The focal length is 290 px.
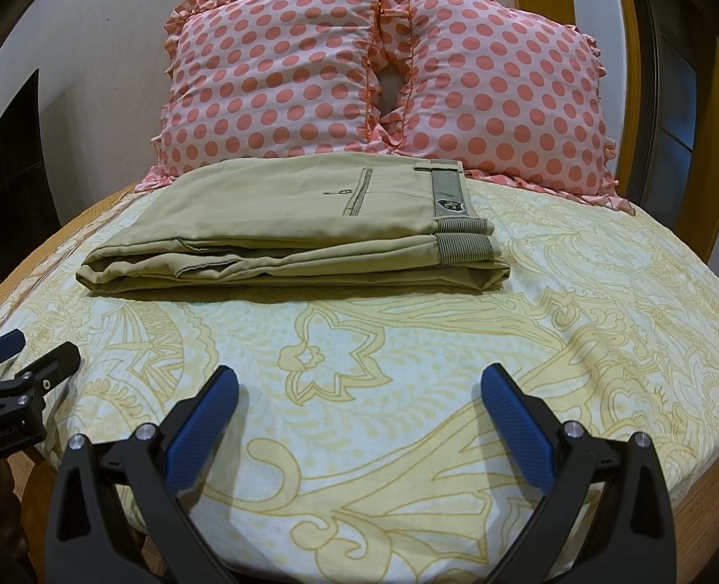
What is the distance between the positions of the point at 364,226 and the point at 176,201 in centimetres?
22.1

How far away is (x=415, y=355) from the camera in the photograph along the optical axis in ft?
0.41

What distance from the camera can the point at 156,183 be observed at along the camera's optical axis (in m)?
0.44

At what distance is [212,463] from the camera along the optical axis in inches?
3.19

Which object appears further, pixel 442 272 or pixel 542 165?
pixel 542 165

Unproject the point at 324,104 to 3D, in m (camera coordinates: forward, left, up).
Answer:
(0.382, 0.055, 0.290)

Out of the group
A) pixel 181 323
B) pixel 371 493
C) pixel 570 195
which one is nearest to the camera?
pixel 371 493

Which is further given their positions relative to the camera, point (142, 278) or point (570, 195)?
point (570, 195)

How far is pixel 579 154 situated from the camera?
32.4 centimetres

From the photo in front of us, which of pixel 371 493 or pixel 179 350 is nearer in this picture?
pixel 371 493

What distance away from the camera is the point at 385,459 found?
0.284 ft

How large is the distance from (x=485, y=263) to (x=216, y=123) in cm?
47.1

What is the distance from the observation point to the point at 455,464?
3.25 inches

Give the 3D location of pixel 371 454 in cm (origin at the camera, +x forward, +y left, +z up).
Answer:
(8.8, -0.4, -5.5)

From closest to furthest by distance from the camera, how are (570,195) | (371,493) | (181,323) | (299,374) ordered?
1. (371,493)
2. (299,374)
3. (181,323)
4. (570,195)

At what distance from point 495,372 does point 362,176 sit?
0.23 m

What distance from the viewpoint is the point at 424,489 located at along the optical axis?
0.08m

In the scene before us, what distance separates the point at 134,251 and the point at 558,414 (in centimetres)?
25.4

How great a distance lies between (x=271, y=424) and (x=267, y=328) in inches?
2.09

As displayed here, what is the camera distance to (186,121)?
385 mm

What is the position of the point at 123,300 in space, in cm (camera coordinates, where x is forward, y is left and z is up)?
(15.6, 16.8, -0.6)

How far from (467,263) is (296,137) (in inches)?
14.22

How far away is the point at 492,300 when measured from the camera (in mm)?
155
